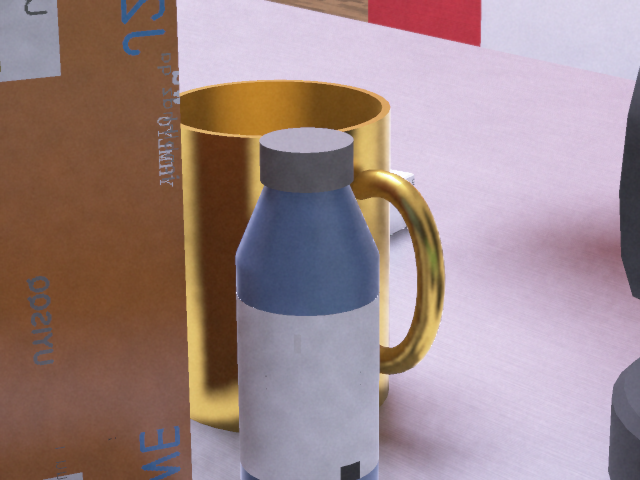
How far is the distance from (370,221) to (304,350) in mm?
95

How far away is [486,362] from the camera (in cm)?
72.5

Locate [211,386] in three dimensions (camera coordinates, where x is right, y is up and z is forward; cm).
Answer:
(-4.0, -5.4, 66.3)

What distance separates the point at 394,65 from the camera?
4.004 feet

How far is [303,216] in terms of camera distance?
1.854ft

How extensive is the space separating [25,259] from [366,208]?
141 mm

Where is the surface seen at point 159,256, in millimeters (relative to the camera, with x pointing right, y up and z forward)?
(-52, -5, 579)

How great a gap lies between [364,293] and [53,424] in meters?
0.11

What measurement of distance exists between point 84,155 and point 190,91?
13.6 centimetres

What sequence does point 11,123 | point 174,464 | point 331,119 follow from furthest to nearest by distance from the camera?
point 331,119 → point 174,464 → point 11,123

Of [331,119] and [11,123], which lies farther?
[331,119]

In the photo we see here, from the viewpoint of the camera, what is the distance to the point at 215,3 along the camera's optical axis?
1.43 meters

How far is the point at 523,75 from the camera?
3.906 ft

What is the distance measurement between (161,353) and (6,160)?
86mm

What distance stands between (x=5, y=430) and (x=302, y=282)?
0.11 m

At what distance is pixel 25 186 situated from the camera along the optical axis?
1.818 feet

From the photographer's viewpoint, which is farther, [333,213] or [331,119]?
[331,119]

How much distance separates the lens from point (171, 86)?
56.4cm

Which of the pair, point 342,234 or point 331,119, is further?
point 331,119

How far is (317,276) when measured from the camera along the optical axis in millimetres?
564

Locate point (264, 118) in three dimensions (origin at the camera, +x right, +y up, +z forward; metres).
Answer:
(-0.022, 0.048, 0.708)

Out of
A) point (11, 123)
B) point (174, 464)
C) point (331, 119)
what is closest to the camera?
point (11, 123)

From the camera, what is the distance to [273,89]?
0.70m
